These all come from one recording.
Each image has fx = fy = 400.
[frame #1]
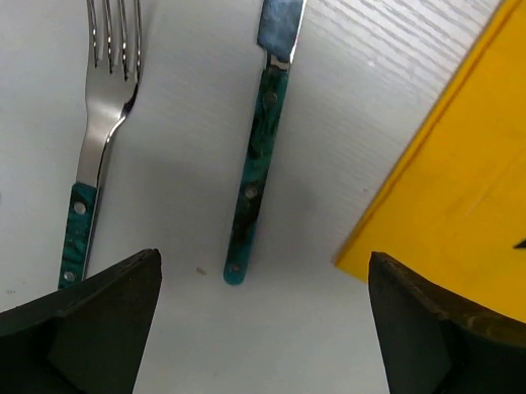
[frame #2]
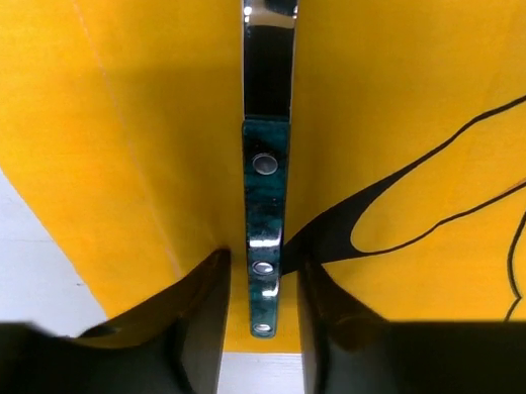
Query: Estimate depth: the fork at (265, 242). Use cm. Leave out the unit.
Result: 12.7
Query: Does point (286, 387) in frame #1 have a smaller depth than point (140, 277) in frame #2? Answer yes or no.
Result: no
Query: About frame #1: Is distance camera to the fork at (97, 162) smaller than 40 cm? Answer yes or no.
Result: yes
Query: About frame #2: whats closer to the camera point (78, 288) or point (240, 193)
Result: point (240, 193)
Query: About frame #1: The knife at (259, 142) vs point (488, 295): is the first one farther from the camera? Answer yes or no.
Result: no
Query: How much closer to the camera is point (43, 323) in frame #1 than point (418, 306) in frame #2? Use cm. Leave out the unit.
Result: 8.2
